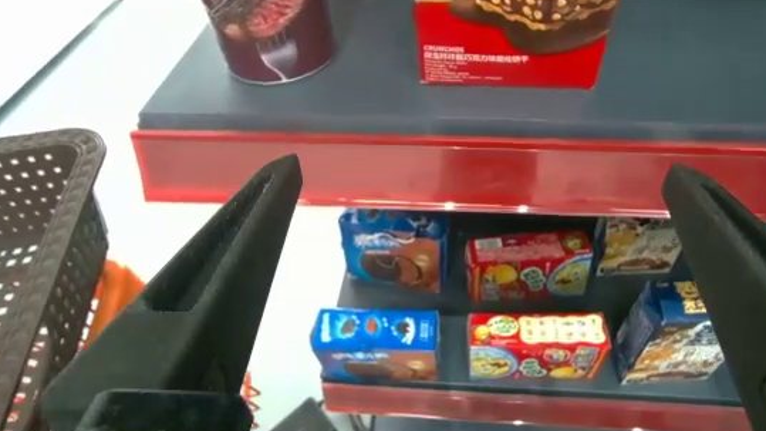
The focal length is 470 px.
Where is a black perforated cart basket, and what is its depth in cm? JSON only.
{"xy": [49, 232], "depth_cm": 26.7}
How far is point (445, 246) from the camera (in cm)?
58.4
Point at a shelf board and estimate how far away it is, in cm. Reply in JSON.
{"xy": [746, 90], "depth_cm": 24.9}
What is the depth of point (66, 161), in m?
0.322
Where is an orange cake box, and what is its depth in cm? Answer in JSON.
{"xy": [525, 344], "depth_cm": 49.9}
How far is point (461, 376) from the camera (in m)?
0.548
